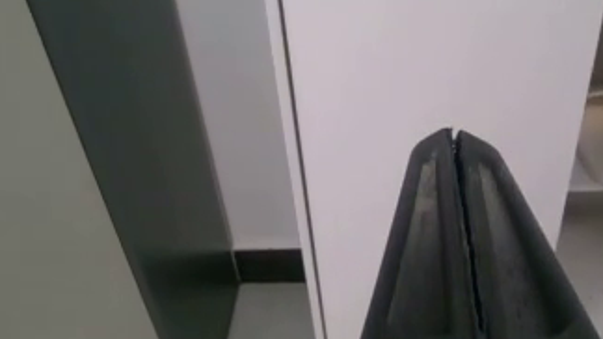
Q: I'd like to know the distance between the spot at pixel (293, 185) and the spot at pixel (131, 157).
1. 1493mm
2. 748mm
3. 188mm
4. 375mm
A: 3.
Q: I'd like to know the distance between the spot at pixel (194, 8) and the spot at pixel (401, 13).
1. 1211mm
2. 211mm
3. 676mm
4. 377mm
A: 4.
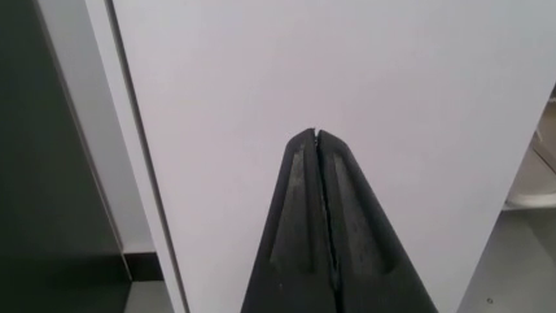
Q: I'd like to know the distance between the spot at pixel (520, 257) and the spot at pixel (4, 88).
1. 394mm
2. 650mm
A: 2.
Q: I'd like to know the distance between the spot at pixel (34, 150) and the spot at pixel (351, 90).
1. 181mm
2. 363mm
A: 2.
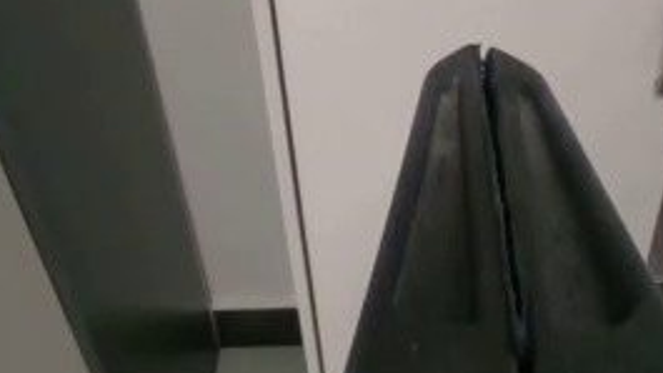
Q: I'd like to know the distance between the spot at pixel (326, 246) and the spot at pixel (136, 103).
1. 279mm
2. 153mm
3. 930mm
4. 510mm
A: 1.
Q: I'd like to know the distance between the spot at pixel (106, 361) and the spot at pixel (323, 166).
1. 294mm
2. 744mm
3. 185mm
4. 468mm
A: 1.
